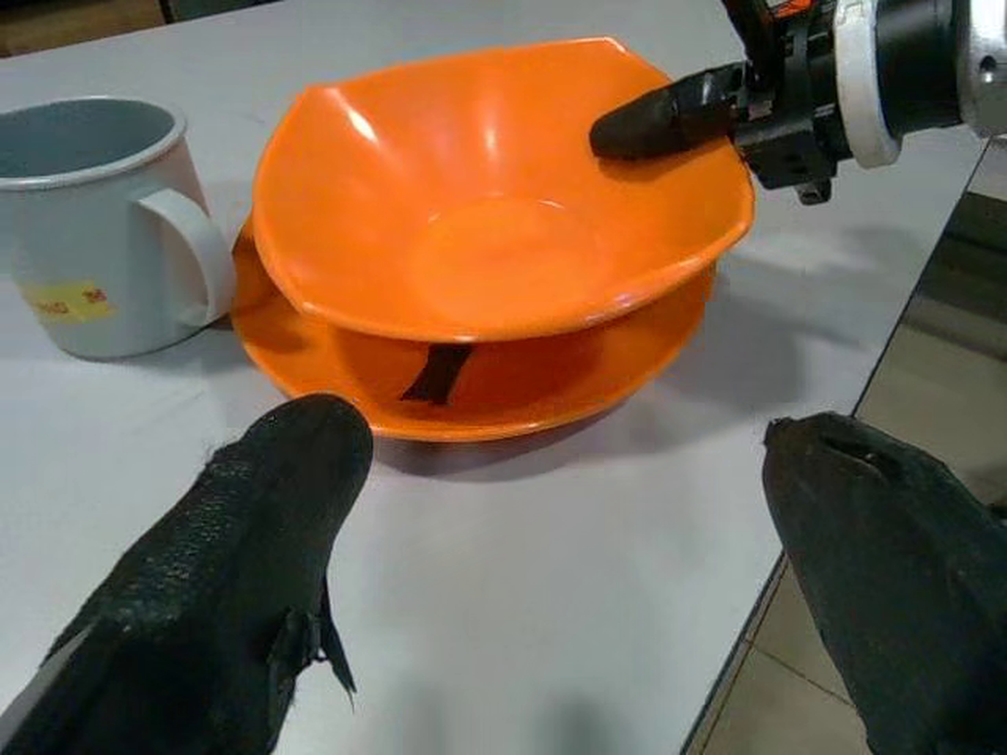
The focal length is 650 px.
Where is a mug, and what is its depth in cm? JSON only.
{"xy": [95, 220], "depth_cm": 22.8}
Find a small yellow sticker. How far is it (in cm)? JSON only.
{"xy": [68, 298], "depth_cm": 24.9}
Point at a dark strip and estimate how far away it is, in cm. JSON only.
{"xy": [436, 373], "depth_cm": 25.6}
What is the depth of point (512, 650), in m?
0.19
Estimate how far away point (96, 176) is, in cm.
21.9
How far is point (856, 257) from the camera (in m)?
0.33
